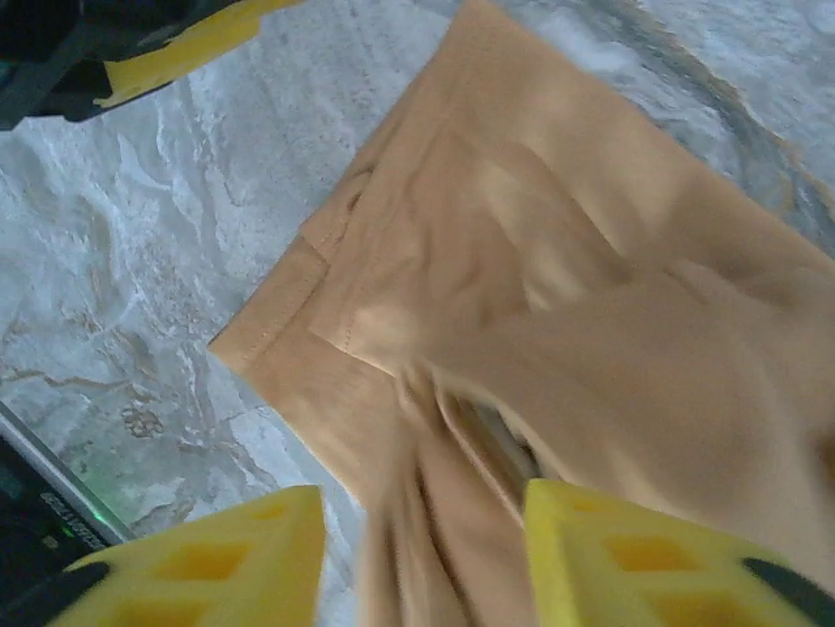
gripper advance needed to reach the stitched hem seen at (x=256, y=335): 14.0 cm
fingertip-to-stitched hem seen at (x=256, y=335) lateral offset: Left: 7.6 cm
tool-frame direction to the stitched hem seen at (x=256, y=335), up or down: Down
